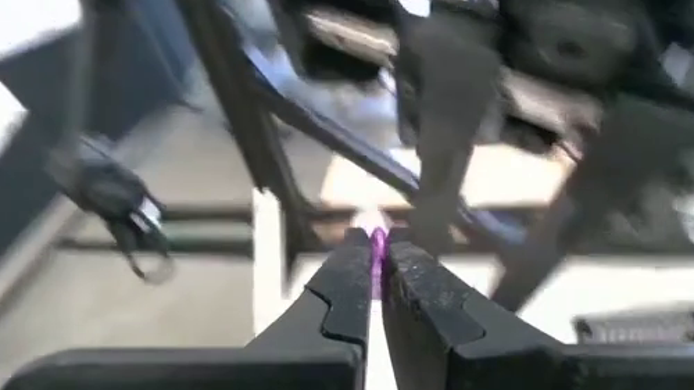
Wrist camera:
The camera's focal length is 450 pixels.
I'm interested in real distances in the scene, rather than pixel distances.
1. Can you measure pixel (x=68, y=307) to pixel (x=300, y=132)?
approx. 1.88 metres
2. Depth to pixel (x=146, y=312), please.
approx. 1.74 metres
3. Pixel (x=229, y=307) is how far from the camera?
approx. 1.67 metres
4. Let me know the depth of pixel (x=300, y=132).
approx. 0.43 metres
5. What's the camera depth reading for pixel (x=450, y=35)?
approx. 0.13 metres
